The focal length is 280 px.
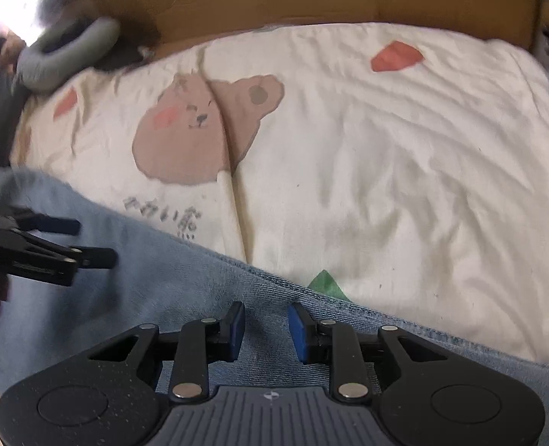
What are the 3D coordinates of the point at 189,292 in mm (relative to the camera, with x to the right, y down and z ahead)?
(-55, 44, 172)

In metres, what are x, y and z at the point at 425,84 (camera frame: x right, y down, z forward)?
(0.146, -0.137, 0.222)

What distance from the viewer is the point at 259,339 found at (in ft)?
0.453

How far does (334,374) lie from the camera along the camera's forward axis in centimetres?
6.1

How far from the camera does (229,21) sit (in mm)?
435

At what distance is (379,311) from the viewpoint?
144 mm

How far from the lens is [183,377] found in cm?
5.8

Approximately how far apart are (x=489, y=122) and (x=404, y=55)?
0.423 ft

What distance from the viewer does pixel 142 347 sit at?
7.0cm

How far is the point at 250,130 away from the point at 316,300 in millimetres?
170

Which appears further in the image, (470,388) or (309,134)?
(309,134)

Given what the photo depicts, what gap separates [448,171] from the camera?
0.173m

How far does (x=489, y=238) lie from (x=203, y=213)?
0.206 meters

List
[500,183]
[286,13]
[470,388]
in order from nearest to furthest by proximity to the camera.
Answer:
[470,388] → [500,183] → [286,13]

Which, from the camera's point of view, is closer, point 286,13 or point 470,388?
point 470,388

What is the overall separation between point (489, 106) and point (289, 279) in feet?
0.786

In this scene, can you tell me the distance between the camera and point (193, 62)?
0.366m

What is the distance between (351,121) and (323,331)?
0.604 ft

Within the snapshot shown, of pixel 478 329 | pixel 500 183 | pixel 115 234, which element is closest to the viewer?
pixel 478 329

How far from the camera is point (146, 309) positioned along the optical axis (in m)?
0.176

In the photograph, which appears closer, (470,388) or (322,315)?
(470,388)

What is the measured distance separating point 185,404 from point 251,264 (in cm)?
13.4

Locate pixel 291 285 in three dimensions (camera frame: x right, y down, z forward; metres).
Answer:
(0.010, 0.035, 0.158)
